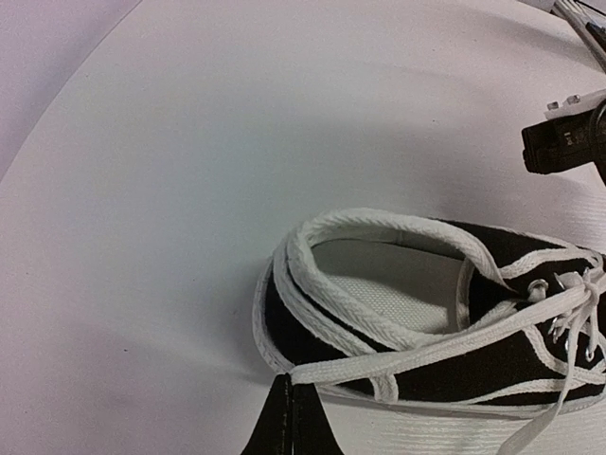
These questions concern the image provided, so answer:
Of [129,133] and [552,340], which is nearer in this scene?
[552,340]

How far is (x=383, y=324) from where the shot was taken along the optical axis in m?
0.091

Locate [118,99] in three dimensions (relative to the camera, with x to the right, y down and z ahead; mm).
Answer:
(-166, -116, 260)

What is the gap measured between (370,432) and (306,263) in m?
0.112

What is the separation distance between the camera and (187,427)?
14.0 cm

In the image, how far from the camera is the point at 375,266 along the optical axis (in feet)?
0.456

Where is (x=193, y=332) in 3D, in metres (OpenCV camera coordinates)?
(-0.055, 0.060, 0.164)

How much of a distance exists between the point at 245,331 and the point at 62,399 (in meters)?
0.131

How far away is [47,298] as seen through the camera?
6.85 inches

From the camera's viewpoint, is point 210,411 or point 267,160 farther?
point 267,160

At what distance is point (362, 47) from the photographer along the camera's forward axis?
27.4cm

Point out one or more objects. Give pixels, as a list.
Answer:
- laces [428,353]

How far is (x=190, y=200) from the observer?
203 mm

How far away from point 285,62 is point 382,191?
0.505ft

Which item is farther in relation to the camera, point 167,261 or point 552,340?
point 167,261

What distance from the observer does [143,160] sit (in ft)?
0.726

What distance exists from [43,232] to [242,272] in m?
0.167

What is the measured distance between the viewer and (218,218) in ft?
0.642
